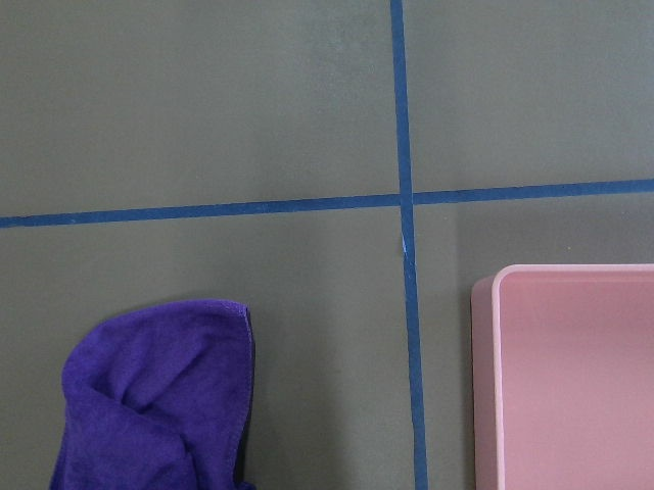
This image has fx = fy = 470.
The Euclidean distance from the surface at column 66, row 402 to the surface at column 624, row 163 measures nineteen inches.
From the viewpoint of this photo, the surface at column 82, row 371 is sixteen inches away.
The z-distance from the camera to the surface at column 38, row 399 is sixteen inches.
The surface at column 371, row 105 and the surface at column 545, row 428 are twelve inches apart.
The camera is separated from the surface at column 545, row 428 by fifteen inches.
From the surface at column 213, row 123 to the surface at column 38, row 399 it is eleven inches.
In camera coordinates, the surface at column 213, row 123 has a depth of sixteen inches.
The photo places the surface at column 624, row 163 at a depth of fifteen inches.
